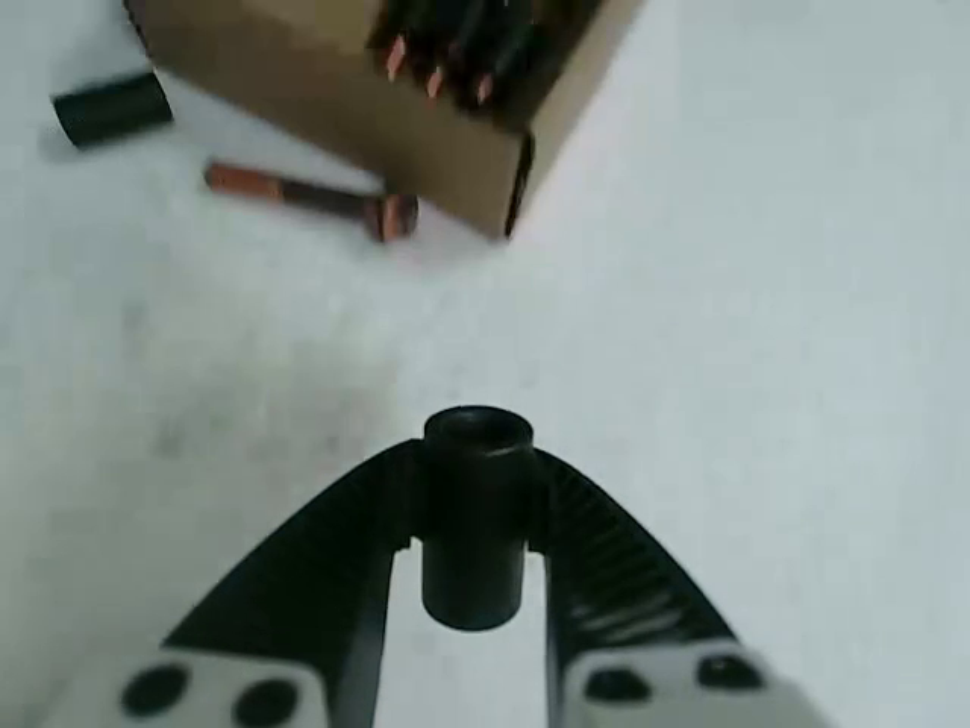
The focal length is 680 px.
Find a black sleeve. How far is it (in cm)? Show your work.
Location: (475, 564)
Opposite edges: (482, 630), (488, 409)
Apparent span = sqrt((488 - 482)^2 + (630 - 409)^2) = 221 px
Actual span ≈ 4.4 cm
Depth = focal length * actual span / apparent span = 680 * 4.4 / 221 = 13.5 cm
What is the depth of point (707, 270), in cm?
25.3
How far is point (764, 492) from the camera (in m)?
0.224
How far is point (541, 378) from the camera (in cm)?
23.1
